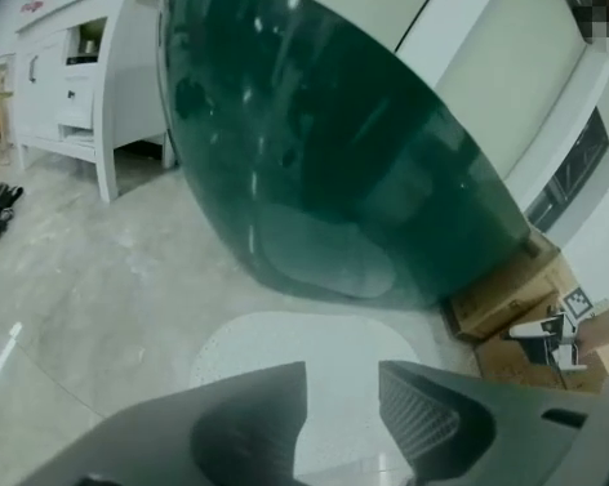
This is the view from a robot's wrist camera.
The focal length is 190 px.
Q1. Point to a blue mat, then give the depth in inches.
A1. I don't see a blue mat.

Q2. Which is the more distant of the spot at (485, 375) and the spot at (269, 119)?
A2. The spot at (485, 375) is farther.

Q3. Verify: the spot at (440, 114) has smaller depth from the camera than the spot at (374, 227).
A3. yes

